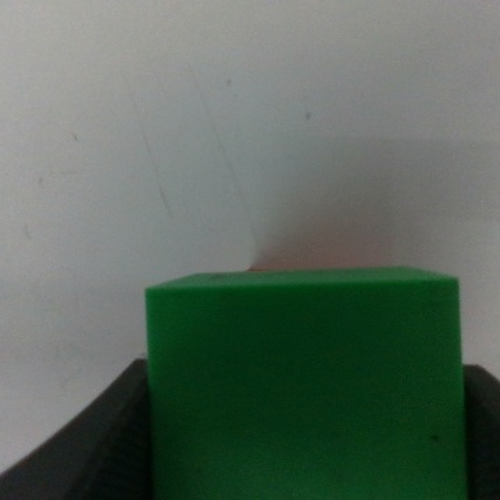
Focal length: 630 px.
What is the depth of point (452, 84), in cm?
20.8
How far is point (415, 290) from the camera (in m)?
0.108
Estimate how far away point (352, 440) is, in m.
0.107
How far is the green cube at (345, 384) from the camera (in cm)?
10.7
